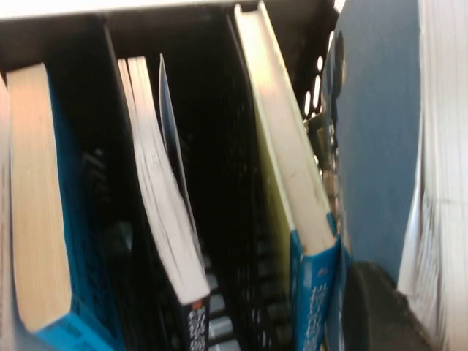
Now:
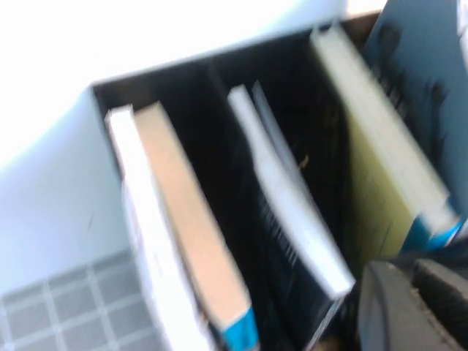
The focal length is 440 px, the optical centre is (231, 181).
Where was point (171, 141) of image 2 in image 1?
[43, 107]
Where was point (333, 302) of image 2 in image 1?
[188, 309]
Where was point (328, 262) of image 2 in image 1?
[186, 261]
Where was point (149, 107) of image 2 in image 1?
[30, 67]
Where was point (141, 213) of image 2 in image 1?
out of view
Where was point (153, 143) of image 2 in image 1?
[20, 106]
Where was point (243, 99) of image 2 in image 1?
[137, 71]
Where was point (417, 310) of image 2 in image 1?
on the gripper
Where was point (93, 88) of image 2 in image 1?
out of view
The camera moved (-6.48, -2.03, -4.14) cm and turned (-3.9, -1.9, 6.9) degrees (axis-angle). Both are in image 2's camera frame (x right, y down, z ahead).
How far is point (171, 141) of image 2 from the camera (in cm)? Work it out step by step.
Match in image 1: (43, 107)
Lens distortion: small
With the camera's turn undone = (43, 107) rotated by (3.9, 1.9, -6.9) degrees = (49, 99)
Disparity in x = 49 - 171 = -122 px
Pixels from centre = 49 - 231 = -182 px
Depth = (focal length * move right - pixels from centre * move ahead) / disparity = (440 * (-6.48) - (-182) * (-4.14)) / (-122) = (-2851.2 - 753.48) / (-122) = -3604.68 / (-122) = 29.5 cm
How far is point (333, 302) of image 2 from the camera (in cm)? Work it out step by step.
Match in image 1: (188, 309)
Lens distortion: small
With the camera's turn undone = (188, 309) rotated by (3.9, 1.9, -6.9) degrees = (217, 280)
Disparity in x = 217 - 333 = -116 px
Pixels from centre = 217 - 231 = -14 px
Depth = (focal length * move right - pixels from centre * move ahead) / disparity = (440 * (-6.48) - (-14) * (-4.14)) / (-116) = (-2851.2 - 57.96) / (-116) = -2909.16 / (-116) = 25.1 cm
